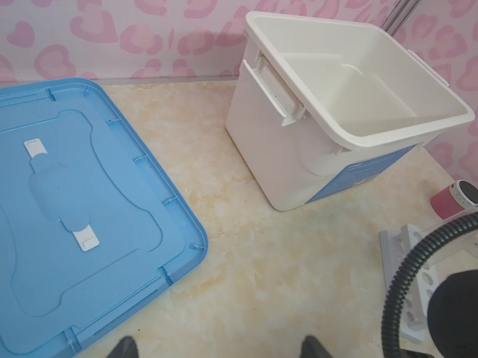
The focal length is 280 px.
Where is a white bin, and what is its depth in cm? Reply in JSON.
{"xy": [340, 100], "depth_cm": 59.9}
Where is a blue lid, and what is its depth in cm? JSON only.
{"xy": [61, 231], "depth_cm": 31.6}
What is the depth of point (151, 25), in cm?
47.1
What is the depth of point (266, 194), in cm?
43.5
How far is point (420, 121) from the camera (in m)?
0.48
